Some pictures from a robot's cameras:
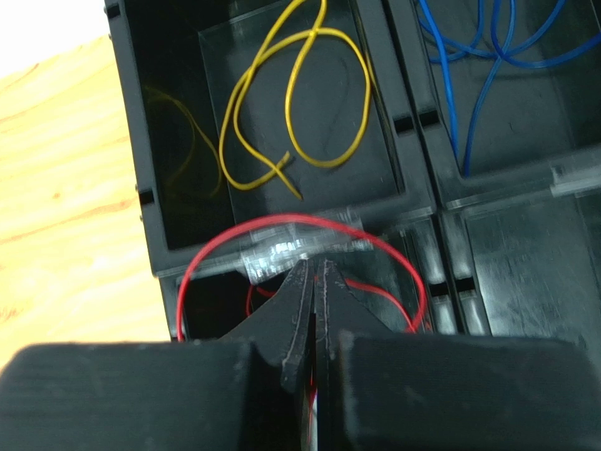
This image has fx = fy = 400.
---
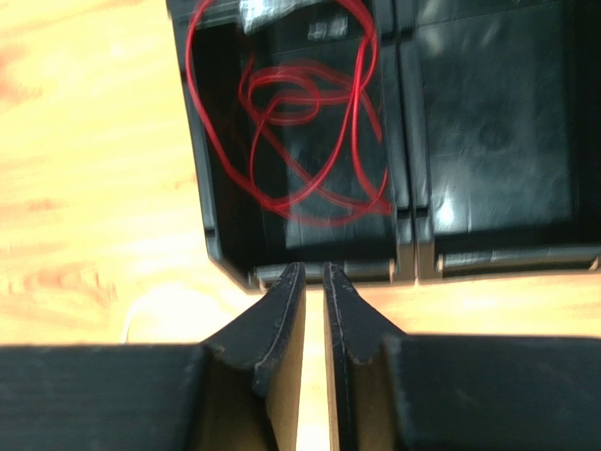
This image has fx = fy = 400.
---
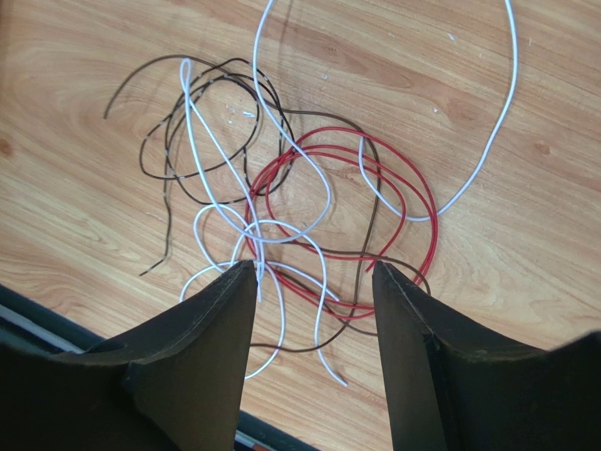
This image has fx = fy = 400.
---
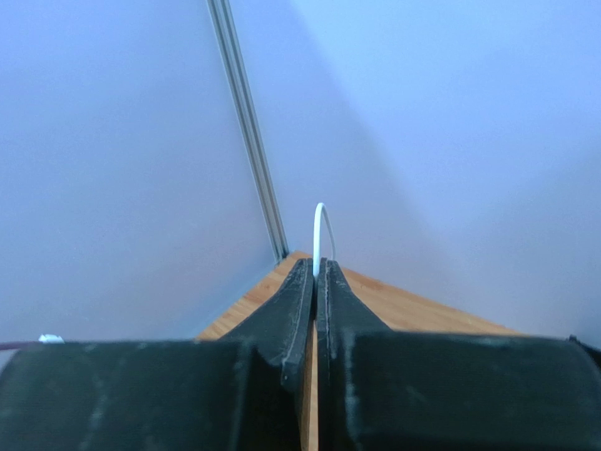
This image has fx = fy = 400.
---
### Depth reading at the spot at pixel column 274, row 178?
41 inches

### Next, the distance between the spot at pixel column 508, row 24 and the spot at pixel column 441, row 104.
6 inches

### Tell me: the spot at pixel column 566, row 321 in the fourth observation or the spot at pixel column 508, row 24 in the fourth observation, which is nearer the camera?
the spot at pixel column 508, row 24 in the fourth observation

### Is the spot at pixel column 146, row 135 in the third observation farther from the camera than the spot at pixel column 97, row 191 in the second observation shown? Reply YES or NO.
NO

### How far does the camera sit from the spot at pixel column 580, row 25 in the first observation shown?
8 inches

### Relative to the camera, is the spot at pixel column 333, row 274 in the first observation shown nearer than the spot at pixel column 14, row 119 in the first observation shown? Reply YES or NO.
YES

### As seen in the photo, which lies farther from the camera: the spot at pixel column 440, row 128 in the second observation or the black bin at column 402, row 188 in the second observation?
the spot at pixel column 440, row 128 in the second observation

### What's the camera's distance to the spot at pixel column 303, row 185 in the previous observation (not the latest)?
10 inches

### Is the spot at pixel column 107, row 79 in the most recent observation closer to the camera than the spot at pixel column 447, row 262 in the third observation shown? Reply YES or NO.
NO

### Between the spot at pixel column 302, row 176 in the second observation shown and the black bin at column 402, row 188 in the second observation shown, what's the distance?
4 inches

